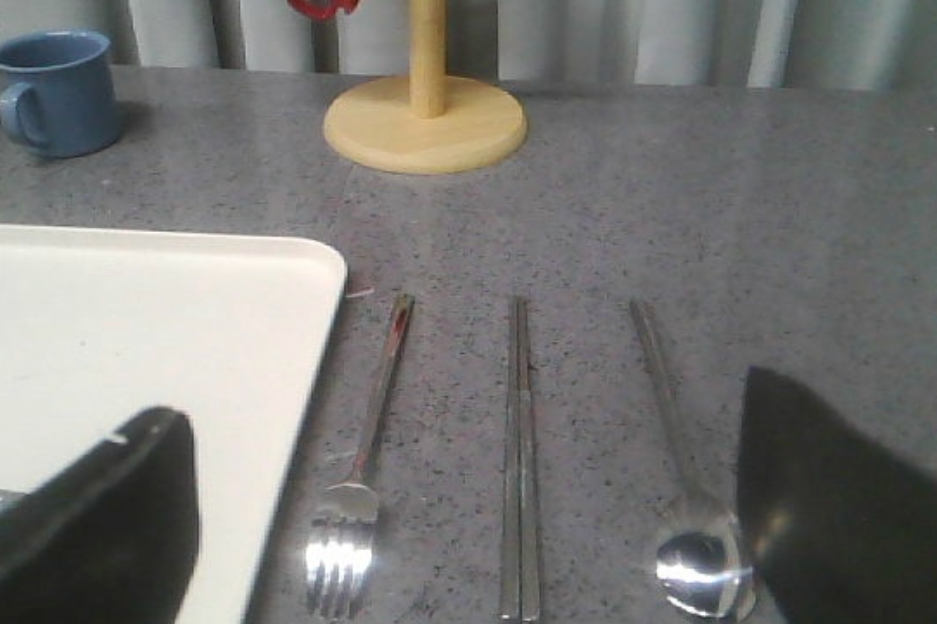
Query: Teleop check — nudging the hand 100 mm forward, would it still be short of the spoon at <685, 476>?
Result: Yes
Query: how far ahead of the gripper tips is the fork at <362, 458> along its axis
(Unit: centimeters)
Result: 20.4 cm
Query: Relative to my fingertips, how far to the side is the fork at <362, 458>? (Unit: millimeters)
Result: Left: 44 mm
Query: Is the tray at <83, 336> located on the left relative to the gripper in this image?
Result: Yes
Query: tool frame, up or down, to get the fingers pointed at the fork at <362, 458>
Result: Down
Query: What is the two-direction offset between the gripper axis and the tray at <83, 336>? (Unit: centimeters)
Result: Left: 19.0 cm, then down: 12.8 cm
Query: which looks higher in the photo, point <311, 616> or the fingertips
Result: The fingertips
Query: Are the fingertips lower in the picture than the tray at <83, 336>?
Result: Yes
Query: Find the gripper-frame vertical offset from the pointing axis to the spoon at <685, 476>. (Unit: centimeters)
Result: Down: 14.6 cm
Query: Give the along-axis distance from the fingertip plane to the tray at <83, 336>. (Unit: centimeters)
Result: 28.0 cm
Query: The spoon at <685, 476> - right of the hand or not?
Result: Yes
